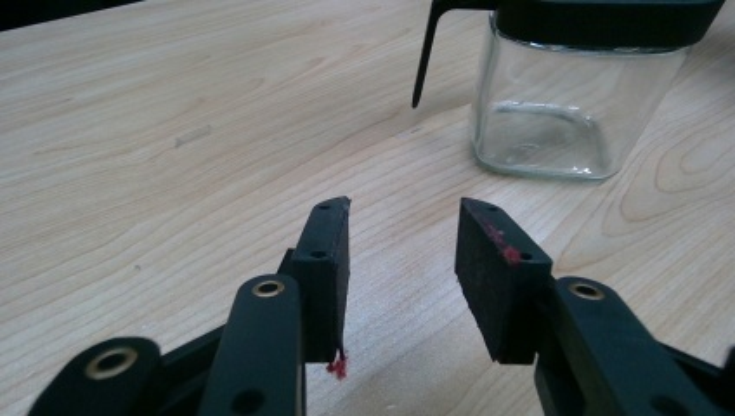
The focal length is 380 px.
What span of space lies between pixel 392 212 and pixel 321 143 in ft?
0.21

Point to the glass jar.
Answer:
(555,104)

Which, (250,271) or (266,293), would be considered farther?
(250,271)

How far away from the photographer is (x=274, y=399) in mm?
47

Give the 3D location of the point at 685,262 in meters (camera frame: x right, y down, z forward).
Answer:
(0.127, 0.022, 0.147)

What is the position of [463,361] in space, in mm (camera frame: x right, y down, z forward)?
(33, 51, 125)

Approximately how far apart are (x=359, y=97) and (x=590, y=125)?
0.13 metres

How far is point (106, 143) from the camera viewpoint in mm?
218

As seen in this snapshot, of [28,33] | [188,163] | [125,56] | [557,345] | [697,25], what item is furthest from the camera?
[28,33]

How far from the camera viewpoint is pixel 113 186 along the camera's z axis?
192 mm

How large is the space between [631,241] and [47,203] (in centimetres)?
27.1

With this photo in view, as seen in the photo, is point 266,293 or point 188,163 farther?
point 188,163

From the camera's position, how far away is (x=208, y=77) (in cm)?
26.9

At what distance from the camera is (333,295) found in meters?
0.08

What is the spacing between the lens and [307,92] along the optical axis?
247mm

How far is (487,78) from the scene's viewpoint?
0.16 m

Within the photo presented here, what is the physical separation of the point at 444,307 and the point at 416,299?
1.1 centimetres

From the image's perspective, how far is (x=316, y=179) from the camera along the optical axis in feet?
0.62
